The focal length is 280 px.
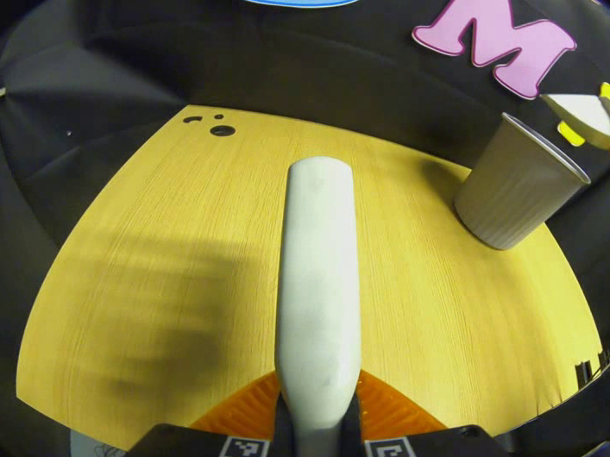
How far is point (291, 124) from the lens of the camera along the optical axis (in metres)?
0.616

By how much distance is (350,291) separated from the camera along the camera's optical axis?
0.114 metres

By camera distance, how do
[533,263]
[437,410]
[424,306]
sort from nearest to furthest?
[437,410] → [424,306] → [533,263]

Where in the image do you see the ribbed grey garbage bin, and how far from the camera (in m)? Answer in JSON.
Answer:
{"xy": [512, 189], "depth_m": 0.364}

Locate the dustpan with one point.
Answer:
(591, 120)

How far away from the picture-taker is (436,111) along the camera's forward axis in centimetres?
52.6

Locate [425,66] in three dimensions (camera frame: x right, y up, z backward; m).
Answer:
(0.238, 0.378, -0.430)

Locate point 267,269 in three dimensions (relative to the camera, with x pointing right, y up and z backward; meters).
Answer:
(-0.045, -0.055, -0.323)

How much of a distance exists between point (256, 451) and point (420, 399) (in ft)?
0.858

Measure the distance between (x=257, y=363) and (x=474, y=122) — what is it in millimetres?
687

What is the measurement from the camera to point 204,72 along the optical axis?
0.503 metres

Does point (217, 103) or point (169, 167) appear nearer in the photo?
point (169, 167)

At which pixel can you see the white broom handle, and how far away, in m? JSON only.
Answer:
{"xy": [316, 276], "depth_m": 0.114}

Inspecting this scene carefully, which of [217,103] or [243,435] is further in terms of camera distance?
[217,103]

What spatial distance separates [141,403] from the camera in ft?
0.567

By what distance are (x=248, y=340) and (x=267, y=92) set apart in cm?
57.0

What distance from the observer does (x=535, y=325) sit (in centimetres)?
32.7

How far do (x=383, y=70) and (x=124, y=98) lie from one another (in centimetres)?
57.6

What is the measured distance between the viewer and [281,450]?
6.4 centimetres

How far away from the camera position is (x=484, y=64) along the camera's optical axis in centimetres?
37.8
